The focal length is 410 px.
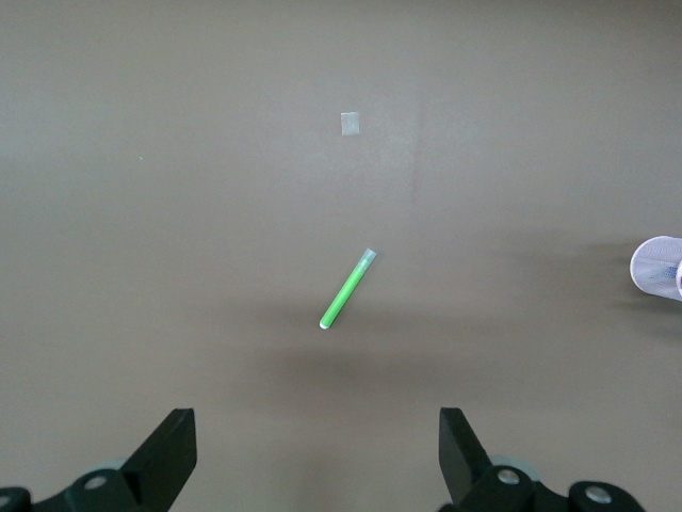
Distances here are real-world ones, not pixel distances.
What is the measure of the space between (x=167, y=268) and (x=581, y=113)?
2.012ft

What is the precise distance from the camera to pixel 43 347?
63.2cm

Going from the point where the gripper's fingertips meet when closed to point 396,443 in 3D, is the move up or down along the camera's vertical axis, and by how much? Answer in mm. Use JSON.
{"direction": "down", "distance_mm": 209}

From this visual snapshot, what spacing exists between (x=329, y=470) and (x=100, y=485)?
0.586 meters

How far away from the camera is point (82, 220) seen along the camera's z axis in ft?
1.986

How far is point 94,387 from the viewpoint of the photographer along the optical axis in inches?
24.95

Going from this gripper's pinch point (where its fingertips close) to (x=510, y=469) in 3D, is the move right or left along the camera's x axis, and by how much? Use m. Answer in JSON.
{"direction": "right", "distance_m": 0.053}

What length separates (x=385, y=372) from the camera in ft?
1.972

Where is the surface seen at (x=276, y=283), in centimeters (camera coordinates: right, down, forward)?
(-9.8, 3.2, 59.7)

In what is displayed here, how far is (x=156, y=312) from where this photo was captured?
613 millimetres

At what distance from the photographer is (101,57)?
577 mm

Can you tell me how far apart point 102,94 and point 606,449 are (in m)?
0.886

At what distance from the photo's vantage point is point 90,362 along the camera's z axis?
630 mm

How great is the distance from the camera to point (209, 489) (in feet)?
2.099

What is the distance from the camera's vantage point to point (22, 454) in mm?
654

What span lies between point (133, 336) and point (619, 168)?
2.398ft

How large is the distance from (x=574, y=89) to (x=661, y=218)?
21.0 centimetres

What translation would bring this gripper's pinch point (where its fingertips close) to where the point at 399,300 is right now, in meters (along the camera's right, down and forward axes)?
(0.088, -0.006, 0.423)

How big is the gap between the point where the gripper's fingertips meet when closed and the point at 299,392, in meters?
0.471

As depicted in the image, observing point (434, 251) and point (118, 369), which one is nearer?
point (434, 251)

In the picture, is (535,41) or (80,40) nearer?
(535,41)

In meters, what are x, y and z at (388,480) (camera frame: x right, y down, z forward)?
(0.066, 0.331, 0.619)

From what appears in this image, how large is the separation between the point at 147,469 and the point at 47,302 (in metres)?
0.645

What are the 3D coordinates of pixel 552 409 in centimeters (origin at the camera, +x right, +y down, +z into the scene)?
(30.0, 21.4, 59.1)
